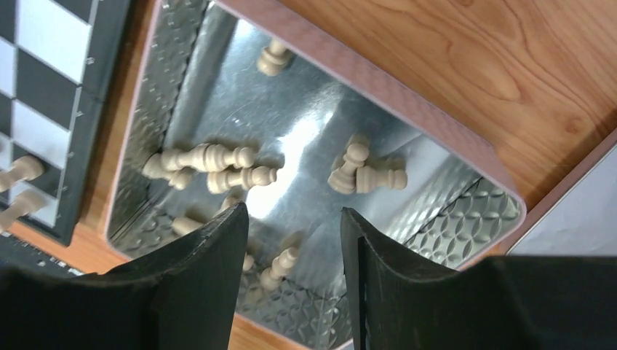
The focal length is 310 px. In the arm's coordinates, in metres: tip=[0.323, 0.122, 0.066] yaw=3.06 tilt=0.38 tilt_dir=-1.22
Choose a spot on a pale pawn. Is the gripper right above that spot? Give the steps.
Pale pawn: pixel (371, 179)
Going straight down, the gripper lands at: (309, 162)
Gap right in the picture ≈ 0.037 m
Gap up in the picture ≈ 0.001 m
Picture right, in the arm's axes = (cos(yaw), sin(yaw)) = (cos(3.06), sin(3.06)) = (-0.997, 0.082)
Picture up, in the arm's axes = (-sin(yaw), cos(yaw)) = (-0.082, -0.997)
Move = gap right × picture right + gap up × picture up = 0.037 × (-0.997, 0.082) + 0.001 × (-0.082, -0.997) = (-0.037, 0.002) m
New position = tip + move = (0.323, 0.122) + (-0.037, 0.002) = (0.286, 0.124) m
Distance to move = √((-0.037)² + 0.002²) = 0.037 m
Lined up (within 0.02 m)? 0.037 ≥ 0.02, so no
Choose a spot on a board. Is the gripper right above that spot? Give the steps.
Board: pixel (60, 34)
Going straight down, the gripper lands at: (309, 162)
Gap right in the picture ≈ -0.124 m
Gap up in the picture ≈ 0.073 m
Picture right, in the arm's axes = (cos(yaw), sin(yaw)) = (cos(3.06), sin(3.06)) = (-0.997, 0.082)
Picture up, in the arm's axes = (-sin(yaw), cos(yaw)) = (-0.082, -0.997)
Move = gap right × picture right + gap up × picture up = -0.124 × (-0.997, 0.082) + 0.073 × (-0.082, -0.997) = (0.118, -0.083) m
New position = tip + move = (0.323, 0.122) + (0.118, -0.083) = (0.441, 0.039) m
Distance to move = √(0.118² + (-0.083)²) = 0.144 m
Lined up (within 0.02 m)? 0.144 ≥ 0.02, so no
